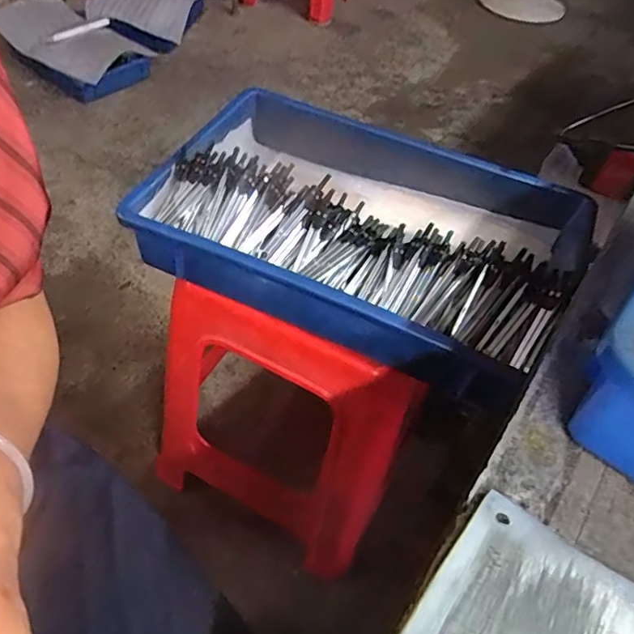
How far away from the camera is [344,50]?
174.2 cm

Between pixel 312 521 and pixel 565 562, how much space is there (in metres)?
0.502

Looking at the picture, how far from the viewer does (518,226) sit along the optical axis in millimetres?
639

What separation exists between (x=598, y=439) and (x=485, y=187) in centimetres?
41.0

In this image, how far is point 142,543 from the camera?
1.085ft

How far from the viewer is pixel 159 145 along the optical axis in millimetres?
1514

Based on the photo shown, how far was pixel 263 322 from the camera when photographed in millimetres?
541

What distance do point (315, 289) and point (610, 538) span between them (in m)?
0.282

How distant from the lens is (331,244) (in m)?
0.528

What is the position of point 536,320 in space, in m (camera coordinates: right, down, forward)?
(0.188, 0.003, 0.487)

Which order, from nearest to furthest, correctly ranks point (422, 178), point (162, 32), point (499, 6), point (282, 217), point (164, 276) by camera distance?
point (282, 217)
point (422, 178)
point (164, 276)
point (162, 32)
point (499, 6)

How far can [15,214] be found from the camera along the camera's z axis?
0.255 m

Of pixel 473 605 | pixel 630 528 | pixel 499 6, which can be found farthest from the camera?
pixel 499 6

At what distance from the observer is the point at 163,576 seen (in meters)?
0.320

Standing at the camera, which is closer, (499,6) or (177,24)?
(177,24)

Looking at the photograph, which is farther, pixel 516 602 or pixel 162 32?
pixel 162 32

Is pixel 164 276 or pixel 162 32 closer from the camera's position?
pixel 164 276

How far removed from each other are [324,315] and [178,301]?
0.633 feet

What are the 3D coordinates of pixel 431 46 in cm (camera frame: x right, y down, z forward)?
(36.6, -87.8, 182.6)

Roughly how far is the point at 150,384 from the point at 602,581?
87.8 cm

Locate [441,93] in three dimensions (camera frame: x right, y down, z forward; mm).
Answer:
(359, -654, 1643)

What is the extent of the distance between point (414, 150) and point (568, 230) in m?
0.191

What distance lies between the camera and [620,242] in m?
0.420
